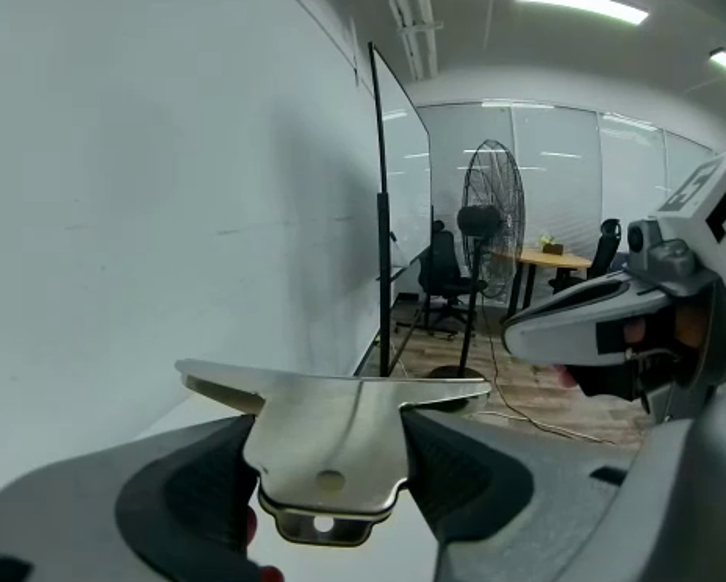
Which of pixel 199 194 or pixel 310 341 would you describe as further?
pixel 310 341

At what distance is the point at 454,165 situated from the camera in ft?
8.894

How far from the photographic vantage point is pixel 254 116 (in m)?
0.572

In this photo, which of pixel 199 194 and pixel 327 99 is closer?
pixel 199 194

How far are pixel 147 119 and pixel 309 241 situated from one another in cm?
69.1

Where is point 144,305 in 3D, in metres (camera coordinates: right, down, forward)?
(-0.411, 0.026, 0.332)

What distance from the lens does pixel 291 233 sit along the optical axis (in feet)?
2.668

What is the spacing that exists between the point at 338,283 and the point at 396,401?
1167 millimetres

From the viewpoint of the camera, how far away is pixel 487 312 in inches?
110.62

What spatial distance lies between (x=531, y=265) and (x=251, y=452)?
3168mm

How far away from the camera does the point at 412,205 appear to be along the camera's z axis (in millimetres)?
1238

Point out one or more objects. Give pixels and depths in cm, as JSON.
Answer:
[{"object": "T-shaped plate", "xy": [332, 441], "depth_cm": 8.1}]

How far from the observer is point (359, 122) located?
1471 mm

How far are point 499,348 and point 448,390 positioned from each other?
2.349 metres

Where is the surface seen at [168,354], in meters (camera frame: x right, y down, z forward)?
(-0.402, 0.133, 0.379)

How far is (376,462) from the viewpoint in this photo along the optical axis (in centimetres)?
7.3

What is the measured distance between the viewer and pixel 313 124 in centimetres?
90.7

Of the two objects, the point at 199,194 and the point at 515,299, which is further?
the point at 515,299
